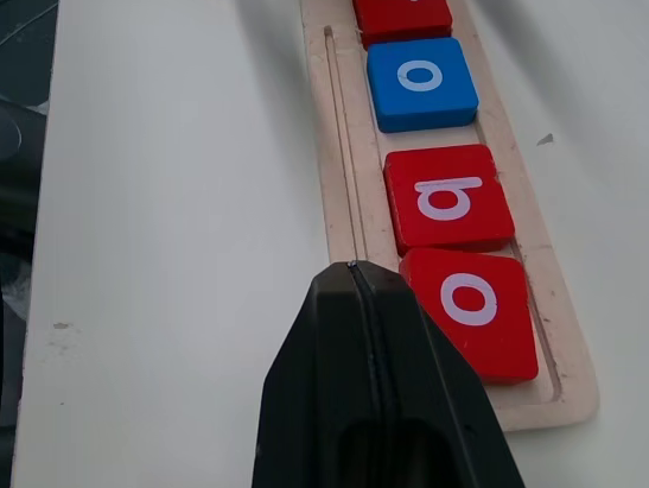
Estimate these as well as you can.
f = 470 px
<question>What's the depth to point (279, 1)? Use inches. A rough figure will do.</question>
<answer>7in.</answer>
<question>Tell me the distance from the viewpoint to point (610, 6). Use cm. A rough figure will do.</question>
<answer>18cm.</answer>
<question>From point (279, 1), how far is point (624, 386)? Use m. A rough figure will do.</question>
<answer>0.17m.</answer>
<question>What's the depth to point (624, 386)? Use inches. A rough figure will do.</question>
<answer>5in.</answer>
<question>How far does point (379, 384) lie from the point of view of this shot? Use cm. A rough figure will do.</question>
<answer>6cm.</answer>
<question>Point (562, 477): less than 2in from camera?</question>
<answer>No.</answer>
